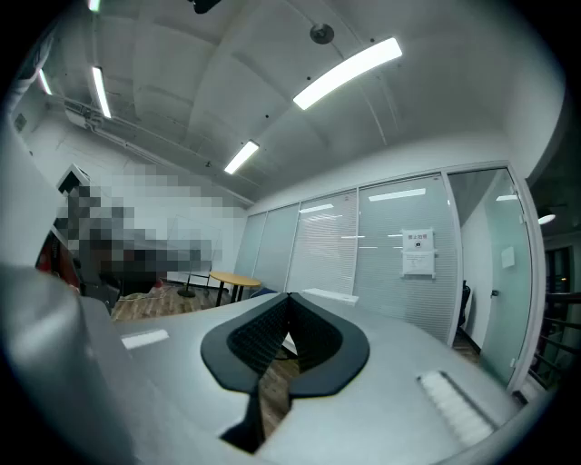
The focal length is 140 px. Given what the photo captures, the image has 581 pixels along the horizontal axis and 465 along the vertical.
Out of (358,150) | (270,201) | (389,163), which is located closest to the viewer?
(389,163)

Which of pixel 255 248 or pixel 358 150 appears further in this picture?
pixel 255 248

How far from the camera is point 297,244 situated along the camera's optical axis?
2.243 metres

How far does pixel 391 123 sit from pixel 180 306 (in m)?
4.501

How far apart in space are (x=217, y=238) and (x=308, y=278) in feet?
8.875

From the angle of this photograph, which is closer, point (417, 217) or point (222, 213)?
point (417, 217)

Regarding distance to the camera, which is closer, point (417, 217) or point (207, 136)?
point (417, 217)

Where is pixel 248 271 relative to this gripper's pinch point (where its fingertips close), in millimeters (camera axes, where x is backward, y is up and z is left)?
(-2951, -958, 977)

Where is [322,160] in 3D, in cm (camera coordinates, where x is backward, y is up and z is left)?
(-242.5, 130.8, -62.8)

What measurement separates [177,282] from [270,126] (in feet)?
13.451

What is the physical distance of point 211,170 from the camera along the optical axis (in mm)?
3467

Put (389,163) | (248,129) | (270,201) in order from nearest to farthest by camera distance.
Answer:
1. (389,163)
2. (248,129)
3. (270,201)

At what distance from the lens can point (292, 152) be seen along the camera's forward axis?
282.7 centimetres

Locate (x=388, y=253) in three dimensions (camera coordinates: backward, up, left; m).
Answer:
(-1.234, -0.268, -1.025)

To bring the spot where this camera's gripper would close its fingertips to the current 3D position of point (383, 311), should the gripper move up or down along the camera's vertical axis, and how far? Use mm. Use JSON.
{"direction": "down", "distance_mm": 782}

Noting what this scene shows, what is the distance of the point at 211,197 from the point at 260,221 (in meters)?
1.595

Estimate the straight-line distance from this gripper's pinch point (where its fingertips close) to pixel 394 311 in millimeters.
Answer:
1548

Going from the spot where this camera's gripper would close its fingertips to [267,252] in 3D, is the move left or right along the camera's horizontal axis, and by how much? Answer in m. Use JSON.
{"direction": "left", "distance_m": 0.462}

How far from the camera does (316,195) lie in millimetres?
2242

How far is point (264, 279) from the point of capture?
2.542m

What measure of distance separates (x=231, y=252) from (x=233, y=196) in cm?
156.7

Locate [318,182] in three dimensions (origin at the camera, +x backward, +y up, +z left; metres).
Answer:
(-2.337, 0.826, -0.503)

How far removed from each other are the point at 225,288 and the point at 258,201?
8.980 ft

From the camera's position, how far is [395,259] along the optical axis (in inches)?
45.89

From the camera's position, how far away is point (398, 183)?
1332mm

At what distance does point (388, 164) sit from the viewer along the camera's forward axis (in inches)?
57.64

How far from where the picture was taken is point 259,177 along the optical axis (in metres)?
3.986
